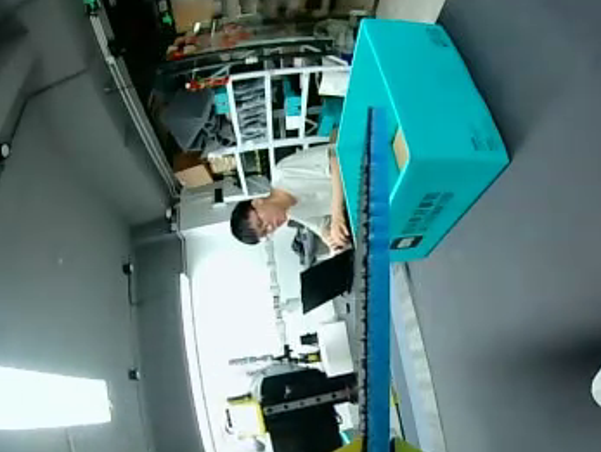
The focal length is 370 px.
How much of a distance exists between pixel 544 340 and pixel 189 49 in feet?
11.55

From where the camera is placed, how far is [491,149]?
1.333 feet

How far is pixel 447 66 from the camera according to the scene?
18.64 inches

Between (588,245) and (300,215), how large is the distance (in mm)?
1582

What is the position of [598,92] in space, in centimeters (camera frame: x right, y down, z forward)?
(26.1, -14.7, 24.2)

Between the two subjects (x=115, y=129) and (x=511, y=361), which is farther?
(x=115, y=129)

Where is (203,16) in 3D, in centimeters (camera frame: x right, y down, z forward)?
(-160.6, -320.7, 474.4)

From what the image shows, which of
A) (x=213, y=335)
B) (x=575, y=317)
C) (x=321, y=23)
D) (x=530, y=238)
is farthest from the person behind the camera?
(x=213, y=335)

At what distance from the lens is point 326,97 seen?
156.11 inches

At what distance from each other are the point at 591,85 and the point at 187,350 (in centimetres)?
505.3

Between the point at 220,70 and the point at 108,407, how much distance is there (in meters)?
3.01

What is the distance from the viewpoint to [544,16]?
291mm

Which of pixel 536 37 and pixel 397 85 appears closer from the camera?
pixel 536 37

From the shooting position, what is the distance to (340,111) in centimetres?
392.6

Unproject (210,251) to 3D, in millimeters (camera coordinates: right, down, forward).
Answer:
(-1276, 322, 5045)

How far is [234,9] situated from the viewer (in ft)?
15.71

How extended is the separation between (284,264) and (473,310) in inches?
159.72

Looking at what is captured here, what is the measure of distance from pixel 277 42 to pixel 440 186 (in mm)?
3258

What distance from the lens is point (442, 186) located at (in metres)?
0.46

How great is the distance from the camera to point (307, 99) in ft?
12.58

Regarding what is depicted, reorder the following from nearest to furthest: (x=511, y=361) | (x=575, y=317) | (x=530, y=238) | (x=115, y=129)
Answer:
(x=575, y=317)
(x=530, y=238)
(x=511, y=361)
(x=115, y=129)

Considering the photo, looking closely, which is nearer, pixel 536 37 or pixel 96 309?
pixel 536 37

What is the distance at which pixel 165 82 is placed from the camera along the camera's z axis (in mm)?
3366
